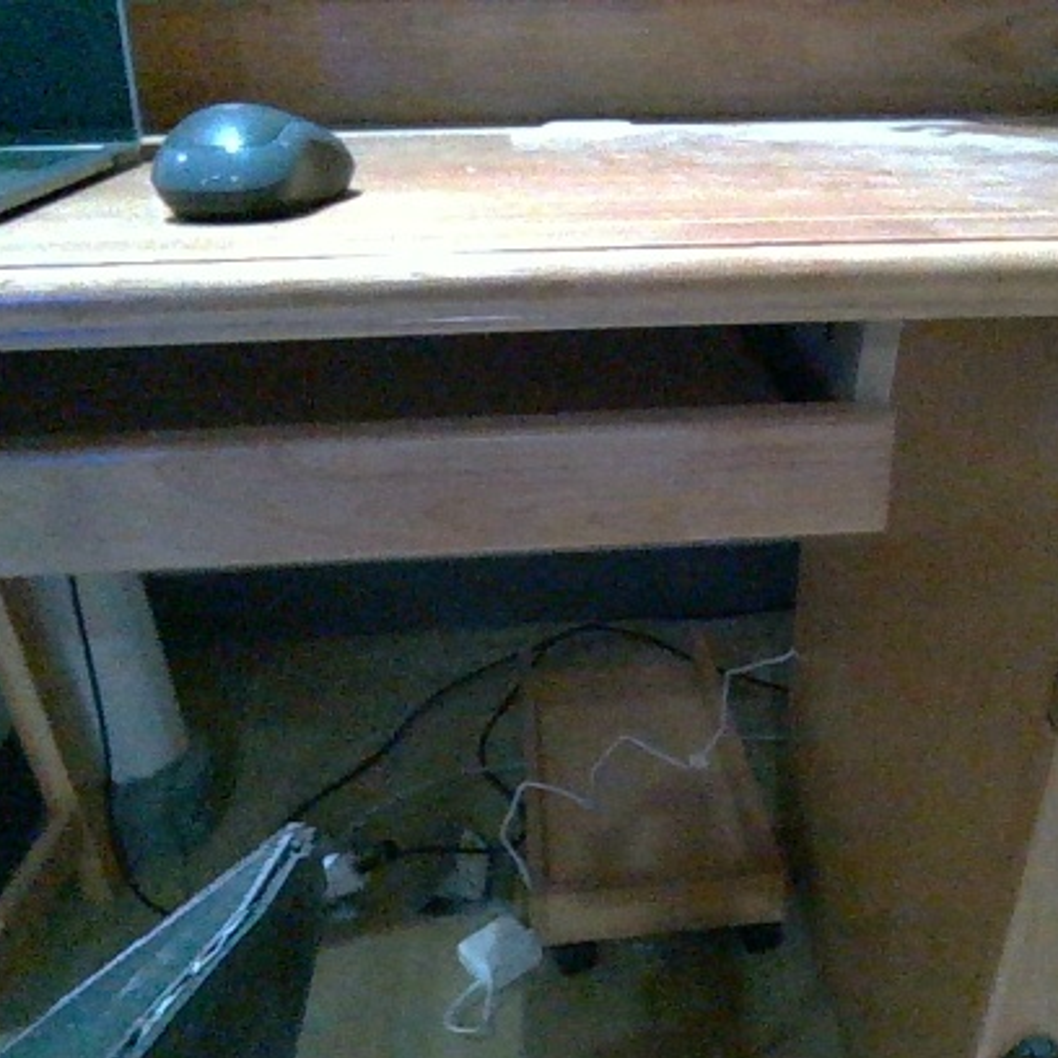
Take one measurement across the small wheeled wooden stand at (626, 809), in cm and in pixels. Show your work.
Real size ~ 25.9 cm
Opposite edges: (527, 821), (759, 795)
Apparent size = sqrt((759 - 527)**2 + (821 - 795)**2) = 233 px
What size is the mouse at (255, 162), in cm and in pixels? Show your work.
Real size ~ 7.8 cm
Opposite edges: (154, 162), (351, 162)
Apparent size = 351 - 154 = 197 px
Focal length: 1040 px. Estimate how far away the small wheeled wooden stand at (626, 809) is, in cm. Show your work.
Distance = focal length * real size / apparent size = 1040 * 25.9 / 233 = 115.6 cm
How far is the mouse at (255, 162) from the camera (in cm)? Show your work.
Distance = focal length * real size / apparent size = 1040 * 7.8 / 197 = 41.2 cm
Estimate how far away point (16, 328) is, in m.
0.325
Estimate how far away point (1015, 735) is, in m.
0.528
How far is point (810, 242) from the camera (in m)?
0.348
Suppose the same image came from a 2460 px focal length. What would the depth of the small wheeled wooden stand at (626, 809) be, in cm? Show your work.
Distance = focal length * real size / apparent size = 2460 * 25.9 / 233 = 273.5 cm
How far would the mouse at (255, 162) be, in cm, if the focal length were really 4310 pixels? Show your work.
Distance = focal length * real size / apparent size = 4310 * 7.8 / 197 = 170.6 cm
